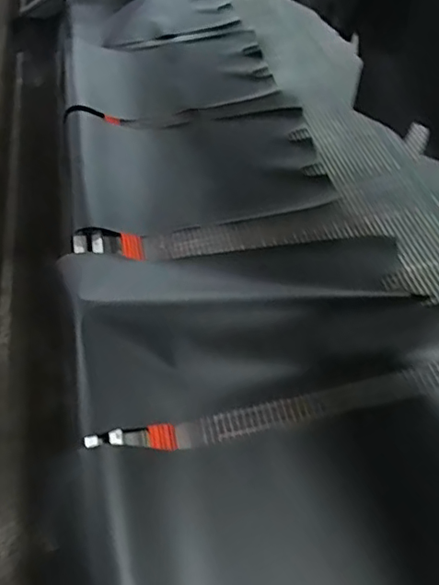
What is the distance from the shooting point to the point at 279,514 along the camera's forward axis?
0.760 meters

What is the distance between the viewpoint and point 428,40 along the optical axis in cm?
69.4

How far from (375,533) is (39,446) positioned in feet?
3.565

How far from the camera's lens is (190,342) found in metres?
0.838

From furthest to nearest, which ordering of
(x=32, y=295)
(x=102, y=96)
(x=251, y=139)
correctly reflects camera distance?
(x=32, y=295), (x=102, y=96), (x=251, y=139)

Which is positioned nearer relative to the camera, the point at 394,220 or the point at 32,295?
the point at 394,220

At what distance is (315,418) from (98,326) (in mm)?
352

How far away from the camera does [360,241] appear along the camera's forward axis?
3.289 ft

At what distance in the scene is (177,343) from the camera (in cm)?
84.0

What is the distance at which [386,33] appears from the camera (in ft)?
2.368

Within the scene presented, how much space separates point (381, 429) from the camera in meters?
0.773

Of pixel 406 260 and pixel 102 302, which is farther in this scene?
pixel 406 260

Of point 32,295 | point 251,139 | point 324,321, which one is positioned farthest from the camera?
point 32,295

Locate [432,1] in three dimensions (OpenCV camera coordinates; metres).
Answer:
(0.256, -0.350, 0.666)

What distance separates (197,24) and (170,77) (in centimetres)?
44.5

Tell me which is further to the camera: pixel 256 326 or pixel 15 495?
pixel 15 495

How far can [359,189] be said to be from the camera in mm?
1102

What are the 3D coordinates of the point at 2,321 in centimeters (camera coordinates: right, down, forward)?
(-74.6, 10.0, 186.8)

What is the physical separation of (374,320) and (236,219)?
36.7 centimetres

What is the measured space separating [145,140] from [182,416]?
71.8cm

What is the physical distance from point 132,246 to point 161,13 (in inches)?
42.78

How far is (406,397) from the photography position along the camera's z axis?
0.779 meters

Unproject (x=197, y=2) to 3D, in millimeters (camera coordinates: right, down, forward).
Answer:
(-70, -917, 1735)
